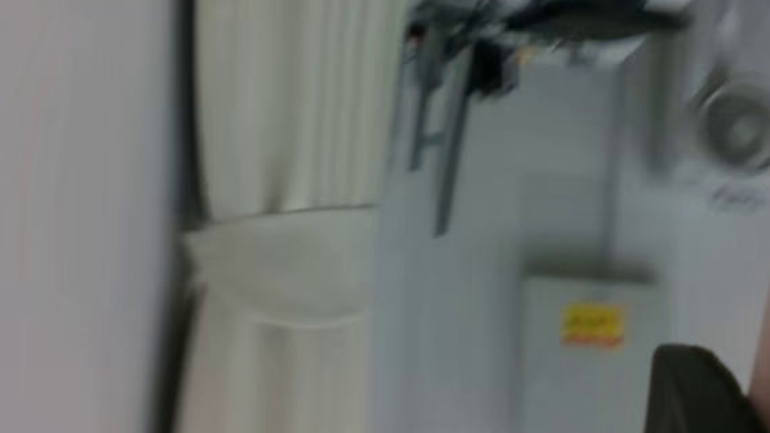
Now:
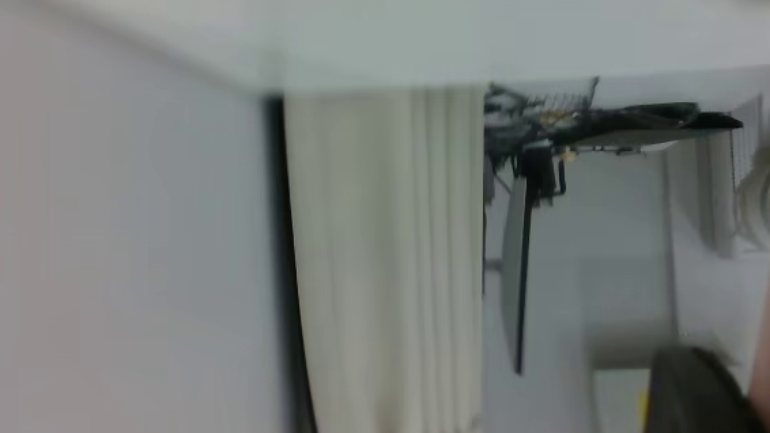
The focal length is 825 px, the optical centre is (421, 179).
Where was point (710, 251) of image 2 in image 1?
[653, 178]
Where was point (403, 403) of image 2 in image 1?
[291, 154]
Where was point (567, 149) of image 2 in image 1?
[521, 45]
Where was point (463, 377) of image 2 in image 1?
[358, 145]
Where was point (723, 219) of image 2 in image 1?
[667, 147]
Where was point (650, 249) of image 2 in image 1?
[594, 169]
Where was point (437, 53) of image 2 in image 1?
out of view
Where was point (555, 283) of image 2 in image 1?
[497, 194]
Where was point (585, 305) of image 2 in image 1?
[524, 218]
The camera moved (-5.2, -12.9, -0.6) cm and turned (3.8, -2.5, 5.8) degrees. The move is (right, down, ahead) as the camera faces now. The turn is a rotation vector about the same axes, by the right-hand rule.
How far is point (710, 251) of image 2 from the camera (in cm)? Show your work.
In image 1: (653, 178)
Lens distortion: small
Without the rotation = (653, 178) rotated by (-3.8, 2.5, -5.8) degrees = (694, 207)
Disparity in y = 207 − 251 = -44 px
Pixels from centre = 207 − 179 = 28 px
Depth = (focal length × move down − pixels from centre × move ahead) ÷ disparity = (825 × (-12.9) − 28 × (-0.6)) ÷ (-44) = (-10642.5 − (-16.8)) ÷ (-44) = -10625.7 ÷ (-44) = 241.5 cm
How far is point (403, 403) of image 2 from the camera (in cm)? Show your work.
In image 1: (291, 154)
Lens distortion: small
Without the rotation = (291, 154) rotated by (-3.8, 2.5, -5.8) degrees = (328, 220)
Disparity in y = 220 − 403 = -183 px
Pixels from centre = 220 − 179 = 41 px
Depth = (focal length × move down − pixels from centre × move ahead) ÷ disparity = (825 × (-12.9) − 41 × (-0.6)) ÷ (-183) = (-10642.5 − (-24.6)) ÷ (-183) = -10617.9 ÷ (-183) = 58.0 cm
